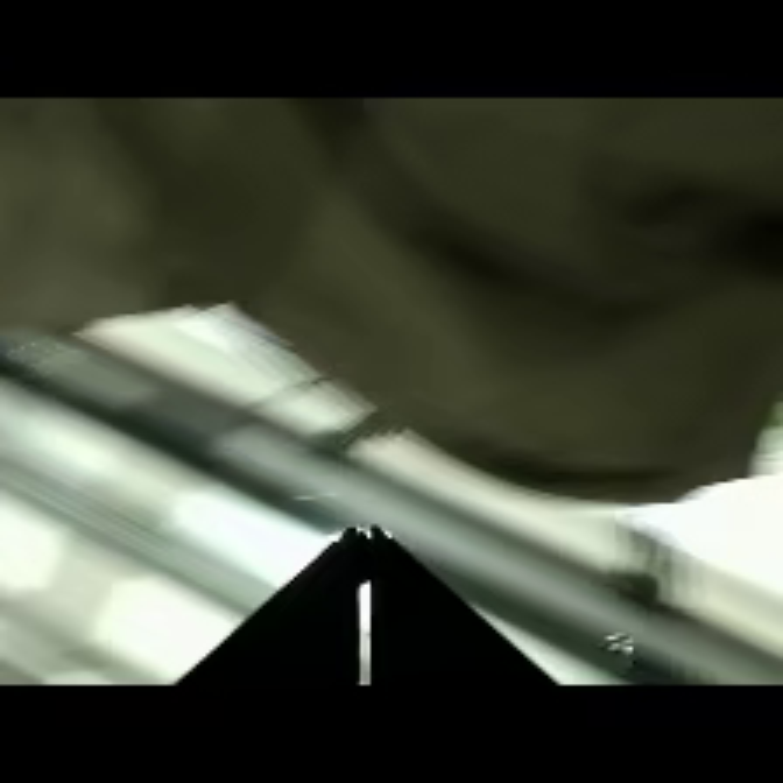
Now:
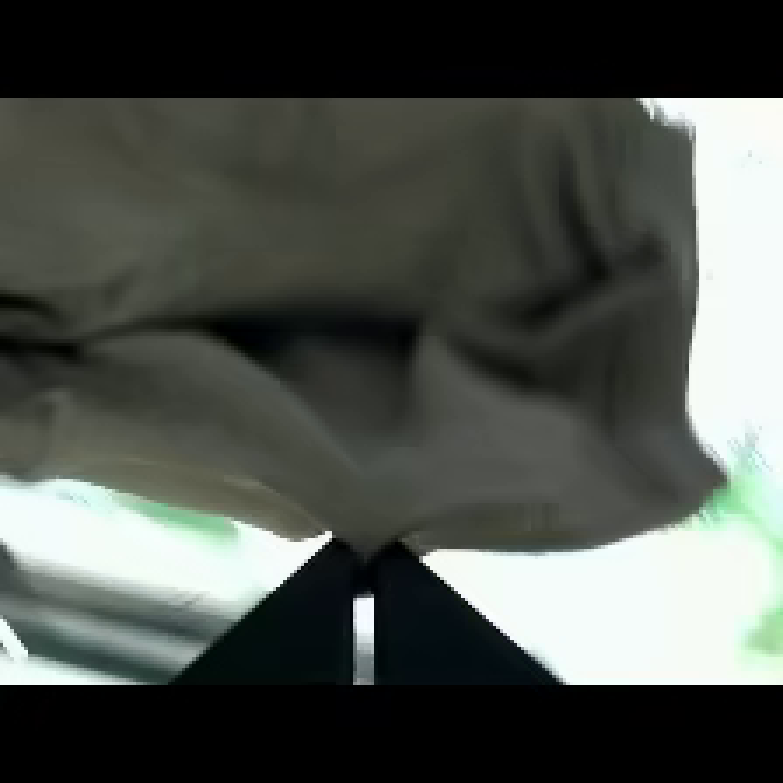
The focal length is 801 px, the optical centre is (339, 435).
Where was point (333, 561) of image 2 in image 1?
on the gripper
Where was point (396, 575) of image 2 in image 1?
on the gripper
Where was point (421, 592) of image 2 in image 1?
on the gripper
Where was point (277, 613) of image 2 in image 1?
on the gripper
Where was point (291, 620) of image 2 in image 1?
on the gripper
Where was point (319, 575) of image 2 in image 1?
on the gripper
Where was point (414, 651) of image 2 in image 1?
on the gripper
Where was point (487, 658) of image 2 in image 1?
on the gripper
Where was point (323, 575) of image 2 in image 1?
on the gripper
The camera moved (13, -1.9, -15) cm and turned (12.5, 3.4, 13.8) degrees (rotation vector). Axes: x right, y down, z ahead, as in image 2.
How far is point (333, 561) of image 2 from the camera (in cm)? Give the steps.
Same point in image 1: it moves with the camera, so can't triangulate
Estimated depth ≈ 14.5 cm
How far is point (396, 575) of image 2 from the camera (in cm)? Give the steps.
Same point in image 1: it moves with the camera, so can't triangulate
Estimated depth ≈ 13.9 cm
